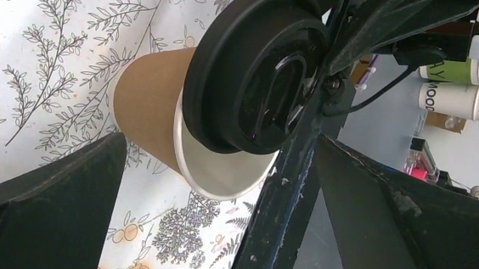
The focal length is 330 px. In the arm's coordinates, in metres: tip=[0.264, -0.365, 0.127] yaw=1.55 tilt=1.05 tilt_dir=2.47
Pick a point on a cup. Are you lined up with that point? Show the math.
Cup: at (146, 93)
Going straight down, the gripper lands at: (217, 141)
Offset right in the picture ~ -0.004 m
Offset up in the picture ~ 0.019 m
Picture right, in the arm's axes = (cos(yaw), sin(yaw)) = (cos(1.55), sin(1.55)) = (0.021, 1.000)
Picture up, in the arm's axes = (-sin(yaw), cos(yaw)) = (-1.000, 0.021)
Move = offset right * picture right + offset up * picture up = -0.004 * (0.021, 1.000) + 0.019 * (-1.000, 0.021) = (-0.019, -0.004) m
Target = tip + move = (0.264, -0.365) + (-0.019, -0.004) = (0.245, -0.369) m
Length of the move = sqrt((-0.019)**2 + (-0.004)**2) = 0.019 m
Lined up (within 0.02 m)? 0.019 < 0.02, so yes
